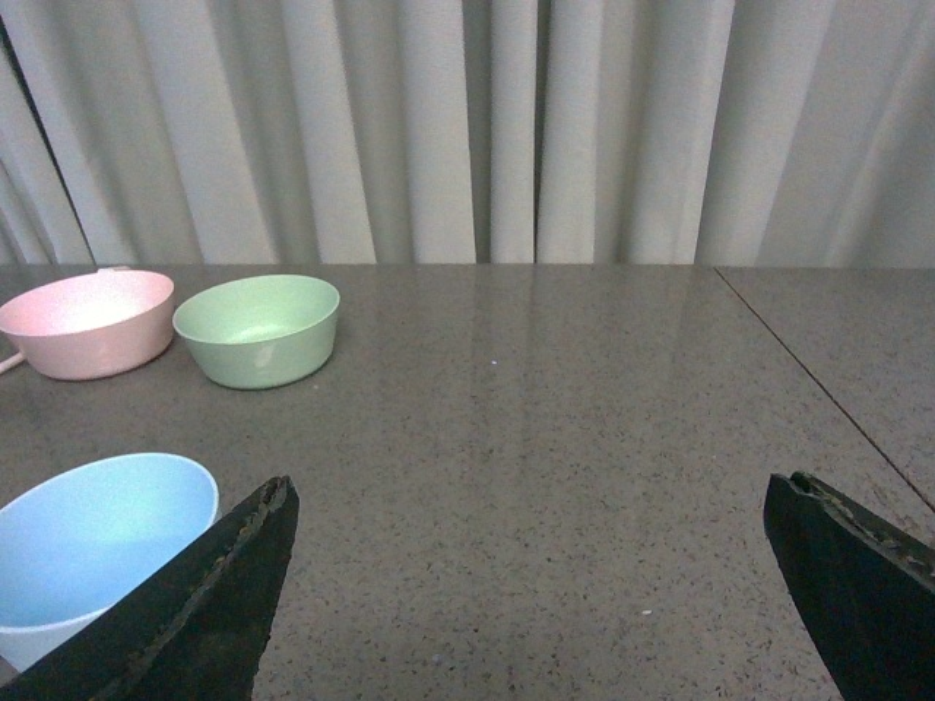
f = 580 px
The distance from the gripper fingertips to the green bowl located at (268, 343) is what? Tell me briefly. 0.32 meters in a straight line.
